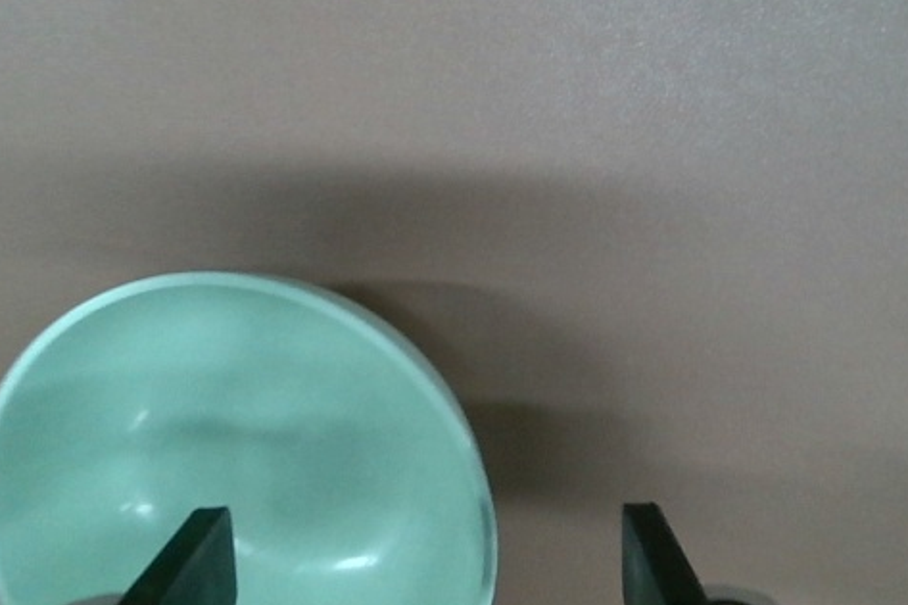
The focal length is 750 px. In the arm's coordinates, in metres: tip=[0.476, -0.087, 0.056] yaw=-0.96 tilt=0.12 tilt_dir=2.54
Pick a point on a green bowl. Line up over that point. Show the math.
Green bowl: pixel (235, 490)
Going straight down, the gripper lands at: (457, 436)
Offset right in the picture ≈ -0.072 m
Offset up in the picture ≈ -0.025 m
Picture right, in the arm's axes = (cos(yaw), sin(yaw)) = (cos(-0.96), sin(-0.96)) = (0.574, -0.819)
Picture up, in the arm's axes = (-sin(yaw), cos(yaw)) = (0.819, 0.574)
Move = offset right * picture right + offset up * picture up = -0.072 * (0.574, -0.819) + (-0.025) * (0.819, 0.574) = (-0.062, 0.045) m
Goal = tip + move = (0.476, -0.087) + (-0.062, 0.045) = (0.414, -0.042) m
Length of the move = sqrt((-0.062)^2 + 0.045^2) = 0.077 m
Lined up to begin with (within 0.02 m)? 0.077 >= 0.02, so no
